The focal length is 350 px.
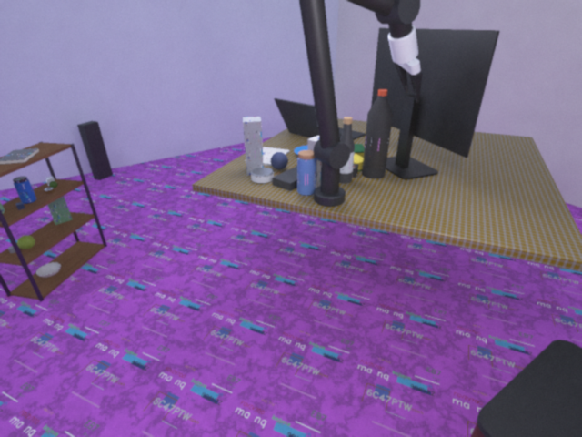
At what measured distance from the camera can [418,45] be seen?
1.204 meters

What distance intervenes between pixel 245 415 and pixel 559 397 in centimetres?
97.7

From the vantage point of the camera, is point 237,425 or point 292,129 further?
point 292,129

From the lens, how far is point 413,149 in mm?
1595

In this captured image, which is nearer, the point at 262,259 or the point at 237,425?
the point at 237,425

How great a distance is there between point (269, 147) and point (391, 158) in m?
0.550

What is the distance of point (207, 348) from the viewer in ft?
5.067

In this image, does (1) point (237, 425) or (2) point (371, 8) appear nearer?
(2) point (371, 8)

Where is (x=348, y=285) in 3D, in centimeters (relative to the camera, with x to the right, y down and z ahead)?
(31.7, 36.7, 190.1)

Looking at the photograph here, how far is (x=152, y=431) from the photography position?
4.038 ft

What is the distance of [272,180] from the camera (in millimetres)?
1256

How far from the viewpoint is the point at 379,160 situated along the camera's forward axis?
4.166ft

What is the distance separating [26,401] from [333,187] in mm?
1427

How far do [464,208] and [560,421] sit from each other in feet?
1.910

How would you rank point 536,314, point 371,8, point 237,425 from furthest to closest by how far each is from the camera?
point 536,314
point 237,425
point 371,8

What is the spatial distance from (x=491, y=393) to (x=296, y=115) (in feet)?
4.743

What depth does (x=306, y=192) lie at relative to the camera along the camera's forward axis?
1.173 meters

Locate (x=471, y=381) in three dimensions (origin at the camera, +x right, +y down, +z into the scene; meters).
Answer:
(0.726, 0.653, 1.391)

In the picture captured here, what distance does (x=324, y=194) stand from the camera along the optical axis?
111.5 cm

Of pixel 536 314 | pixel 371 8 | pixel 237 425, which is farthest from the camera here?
pixel 536 314

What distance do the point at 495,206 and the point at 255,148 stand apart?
2.752 ft

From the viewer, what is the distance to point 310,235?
7.708 feet

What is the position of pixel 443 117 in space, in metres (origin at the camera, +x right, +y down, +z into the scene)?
(0.509, -0.336, 1.157)
